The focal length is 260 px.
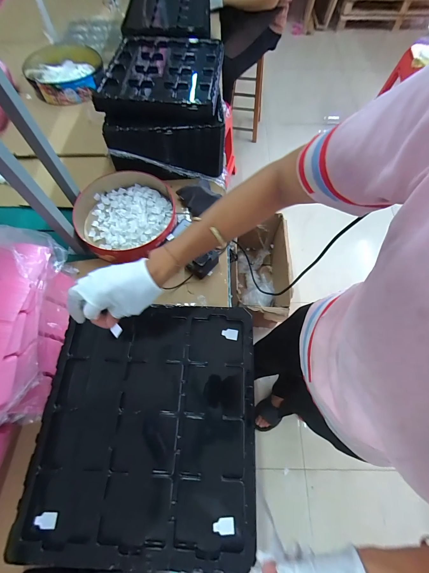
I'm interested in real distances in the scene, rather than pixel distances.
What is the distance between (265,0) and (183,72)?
35.67 inches

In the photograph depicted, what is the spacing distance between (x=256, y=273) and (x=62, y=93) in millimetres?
1151

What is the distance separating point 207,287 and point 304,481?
1.01m

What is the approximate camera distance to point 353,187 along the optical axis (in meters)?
0.26

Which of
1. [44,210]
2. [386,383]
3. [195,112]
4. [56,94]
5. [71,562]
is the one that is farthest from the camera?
[56,94]

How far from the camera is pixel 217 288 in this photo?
2.316 feet

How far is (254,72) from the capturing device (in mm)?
1676

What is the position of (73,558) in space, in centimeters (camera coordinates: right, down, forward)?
(-18.7, 35.9, 34.0)

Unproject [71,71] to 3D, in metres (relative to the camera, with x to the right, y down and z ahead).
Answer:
(-0.575, -0.864, 1.035)

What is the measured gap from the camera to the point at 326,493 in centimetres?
108.1

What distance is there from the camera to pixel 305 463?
1.14 metres

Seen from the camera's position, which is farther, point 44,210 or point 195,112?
point 195,112

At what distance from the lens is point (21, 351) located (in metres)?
0.47

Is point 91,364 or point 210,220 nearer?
point 210,220

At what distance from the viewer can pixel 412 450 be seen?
0.724 feet

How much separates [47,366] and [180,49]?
99.5 centimetres

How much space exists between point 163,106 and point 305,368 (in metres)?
0.73

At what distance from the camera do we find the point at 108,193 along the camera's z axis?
79.6cm

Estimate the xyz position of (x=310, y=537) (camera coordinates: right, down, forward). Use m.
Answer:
(0.366, 0.954, 0.980)

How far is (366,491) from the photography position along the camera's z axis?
107.6cm

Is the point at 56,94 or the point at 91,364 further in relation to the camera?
the point at 56,94

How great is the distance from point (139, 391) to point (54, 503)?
0.595 feet

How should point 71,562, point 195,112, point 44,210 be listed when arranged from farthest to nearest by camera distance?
point 195,112
point 44,210
point 71,562
